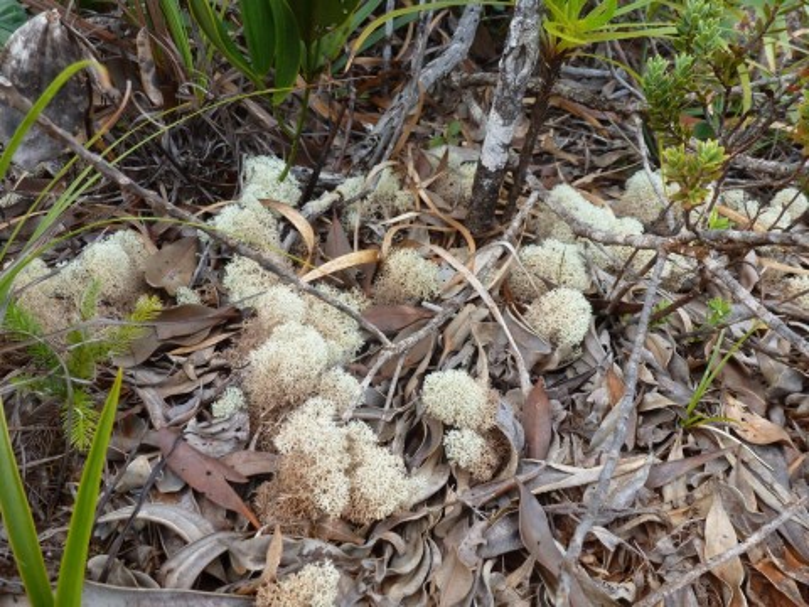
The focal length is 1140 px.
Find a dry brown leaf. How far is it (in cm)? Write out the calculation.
Position in the image: (204, 472)
Edges: (157, 434), (260, 523)
Size in pixels = √((260 - 157)² + (523 - 434)²) = 136 px
True size ≈ 10.6 cm
Depth = focal length × true size / size in pixels = 1140 × 10.6 / 136 = 88.9 cm
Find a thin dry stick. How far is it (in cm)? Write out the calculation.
Position in the image: (452, 302)
Edges: (361, 393), (538, 194)
Size in pixels = √((538 - 361)² + (393 - 194)²) = 266 px
True size ≈ 22.8 cm
Depth = focal length × true size / size in pixels = 1140 × 22.8 / 266 = 97.7 cm
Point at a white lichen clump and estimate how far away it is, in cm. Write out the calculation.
Position in the image: (334, 471)
Edges: (280, 461), (420, 488)
Size in pixels = √((420 - 280)² + (488 - 461)²) = 143 px
True size ≈ 10.9 cm
Depth = focal length × true size / size in pixels = 1140 × 10.9 / 143 = 86.9 cm
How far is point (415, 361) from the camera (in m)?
0.99
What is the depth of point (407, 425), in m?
0.95
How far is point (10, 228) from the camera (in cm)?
107.5
